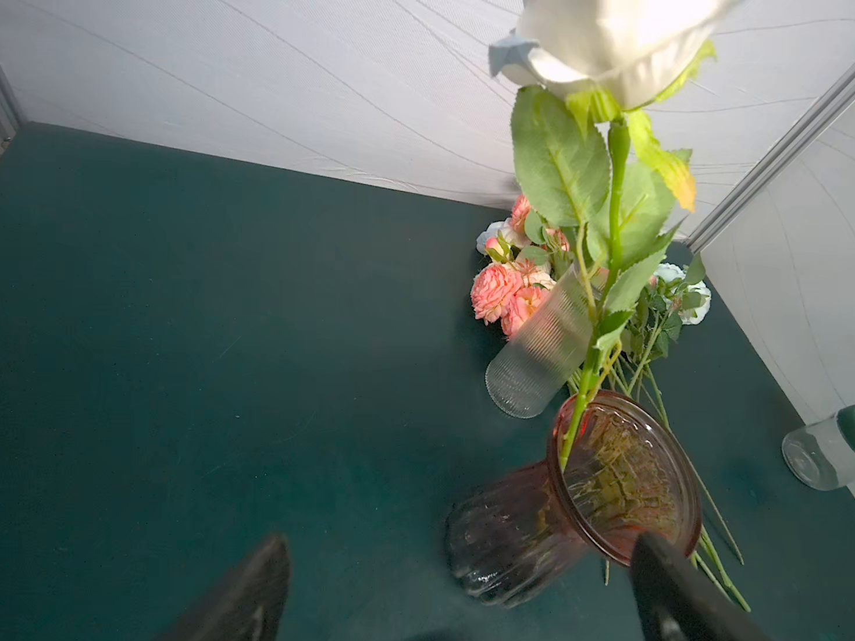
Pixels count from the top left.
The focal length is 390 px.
**Quick one: lateral offset from the jaws to the coral bloom at x=498, y=282?
A. right 4.8cm B. left 4.8cm**
A

**L/R offset to the vase at x=525, y=527 from the tips?
A. left 4.5cm B. right 4.5cm**
B

**How much reach is still needed along the approach axis to get level with the vase at x=525, y=527?
A. 12.3cm B. 18.9cm**
A

**what is distance of the coral bloom at x=498, y=282 to the camera
A. 48.7cm B. 23.4cm**
A

